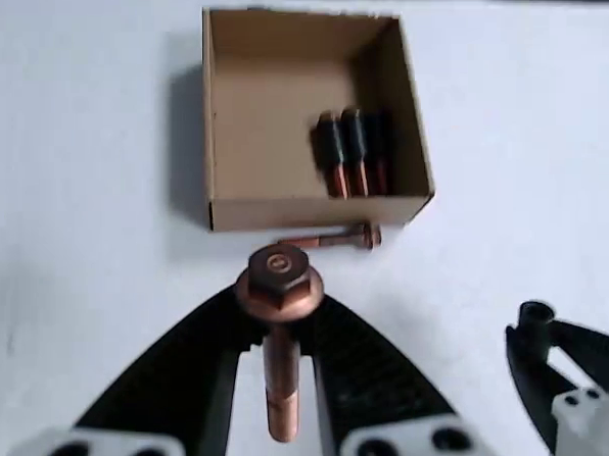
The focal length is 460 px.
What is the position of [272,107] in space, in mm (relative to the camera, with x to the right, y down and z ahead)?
(-26, -98, 374)

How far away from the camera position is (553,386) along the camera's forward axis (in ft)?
0.72

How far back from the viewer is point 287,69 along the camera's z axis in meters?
0.39

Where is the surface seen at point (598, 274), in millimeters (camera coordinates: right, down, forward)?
(231, 37, 365)

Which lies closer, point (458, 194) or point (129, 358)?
point (129, 358)

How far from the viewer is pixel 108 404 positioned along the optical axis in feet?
0.28

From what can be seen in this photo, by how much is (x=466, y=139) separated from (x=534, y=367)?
21.8 centimetres

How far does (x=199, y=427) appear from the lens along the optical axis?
0.08 m

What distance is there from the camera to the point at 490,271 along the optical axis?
1.155 ft

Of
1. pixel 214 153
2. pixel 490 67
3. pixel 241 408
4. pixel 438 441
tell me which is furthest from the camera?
pixel 490 67

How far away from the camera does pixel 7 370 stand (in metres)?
0.28

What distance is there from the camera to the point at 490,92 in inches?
16.36

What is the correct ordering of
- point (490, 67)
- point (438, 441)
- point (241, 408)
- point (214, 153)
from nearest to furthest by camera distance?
point (438, 441) → point (241, 408) → point (214, 153) → point (490, 67)

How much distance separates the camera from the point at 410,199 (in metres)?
0.31

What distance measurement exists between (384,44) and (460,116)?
90mm

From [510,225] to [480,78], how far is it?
0.14 meters

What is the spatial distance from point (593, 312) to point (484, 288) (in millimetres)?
86

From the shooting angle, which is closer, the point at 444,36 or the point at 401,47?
the point at 401,47

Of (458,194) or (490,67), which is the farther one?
(490,67)

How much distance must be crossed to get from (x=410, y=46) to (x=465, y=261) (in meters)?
0.20

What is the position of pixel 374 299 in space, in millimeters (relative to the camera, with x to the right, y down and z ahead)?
(50, 51, 330)

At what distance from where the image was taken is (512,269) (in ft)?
1.17

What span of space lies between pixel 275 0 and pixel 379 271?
0.26m
